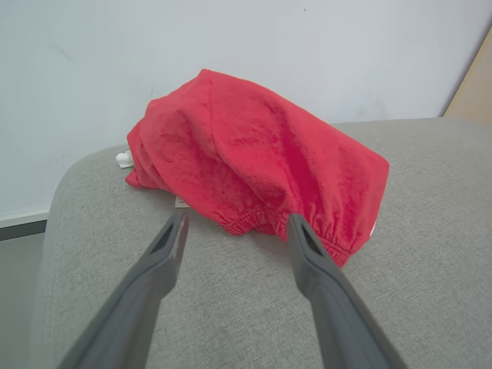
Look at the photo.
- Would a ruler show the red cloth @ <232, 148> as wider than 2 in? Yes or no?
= Yes
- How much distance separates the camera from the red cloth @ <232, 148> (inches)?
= 7.0
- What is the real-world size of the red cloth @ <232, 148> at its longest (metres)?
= 0.204
